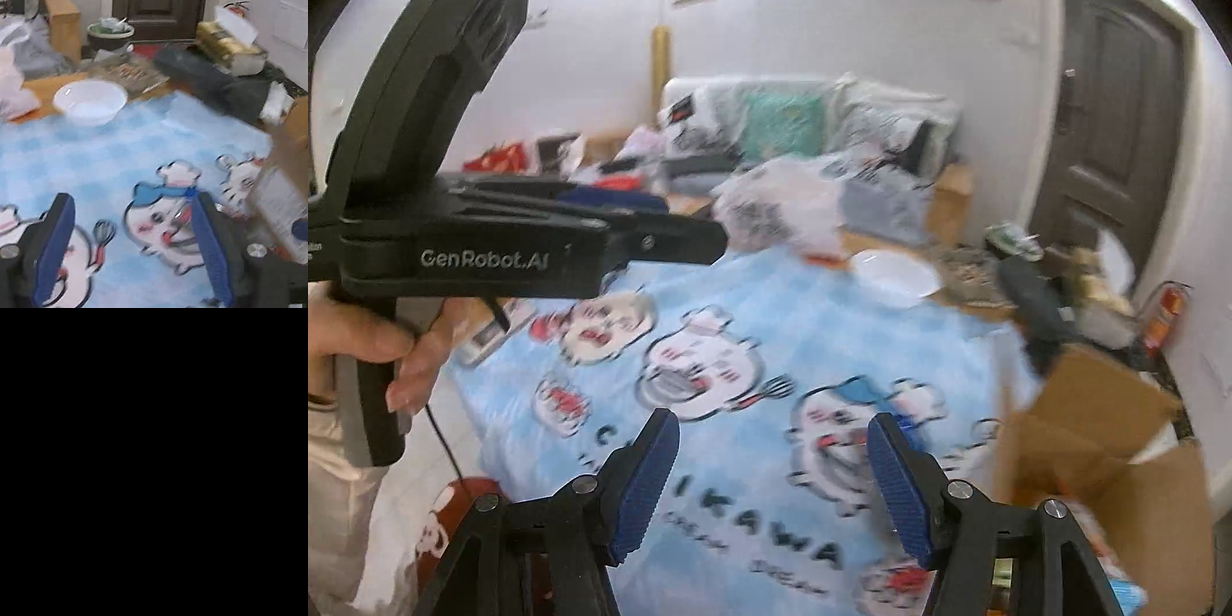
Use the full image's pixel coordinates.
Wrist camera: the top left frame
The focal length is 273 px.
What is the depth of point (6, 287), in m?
0.066
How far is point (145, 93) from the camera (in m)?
0.629
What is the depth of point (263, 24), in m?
1.812
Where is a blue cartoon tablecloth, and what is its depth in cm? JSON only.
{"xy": [55, 165], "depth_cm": 42.6}
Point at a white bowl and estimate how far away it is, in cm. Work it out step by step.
Pixel: (90, 100)
Opposite edges: (55, 94), (121, 108)
Span in pixels = sqrt((121 - 55)^2 + (108 - 94)^2) = 67 px
Real span: about 13.9 cm
Depth = focal length * real span / span in pixels = 273 * 13.9 / 67 = 56.6 cm
